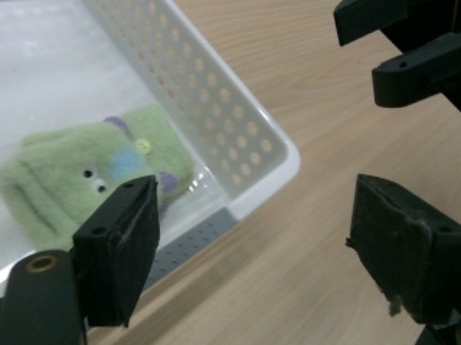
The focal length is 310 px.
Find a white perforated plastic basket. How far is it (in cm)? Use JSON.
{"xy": [42, 65], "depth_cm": 25.2}
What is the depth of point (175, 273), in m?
0.212
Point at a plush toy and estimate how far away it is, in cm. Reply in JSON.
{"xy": [74, 161], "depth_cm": 16.9}
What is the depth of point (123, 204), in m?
0.074
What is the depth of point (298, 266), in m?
0.250
